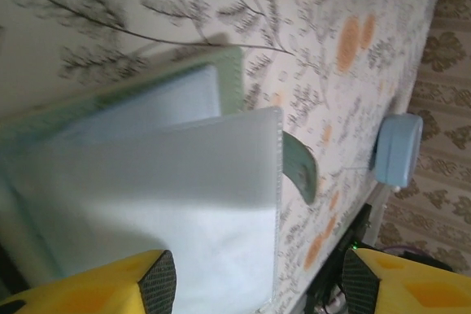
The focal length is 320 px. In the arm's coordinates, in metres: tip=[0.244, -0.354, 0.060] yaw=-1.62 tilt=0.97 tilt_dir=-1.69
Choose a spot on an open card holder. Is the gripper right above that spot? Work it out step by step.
Open card holder: at (154, 188)
Going straight down, the gripper lands at: (172, 217)
Gap right in the image: about -0.004 m
Gap up in the image: about 0.015 m
Image right, in the arm's axes = (cos(yaw), sin(yaw)) = (cos(-1.62), sin(-1.62)) = (-0.049, -0.999)
Image up, in the arm's axes = (-sin(yaw), cos(yaw)) = (0.999, -0.049)
Move = gap right * image right + gap up * image up = -0.004 * (-0.049, -0.999) + 0.015 * (0.999, -0.049) = (0.015, 0.003) m
Target = tip + move = (0.244, -0.354) + (0.015, 0.003) = (0.259, -0.351) m
Length of the move = sqrt(0.015^2 + 0.003^2) = 0.015 m
Lined up (within 0.02 m)? 0.015 < 0.02, so yes
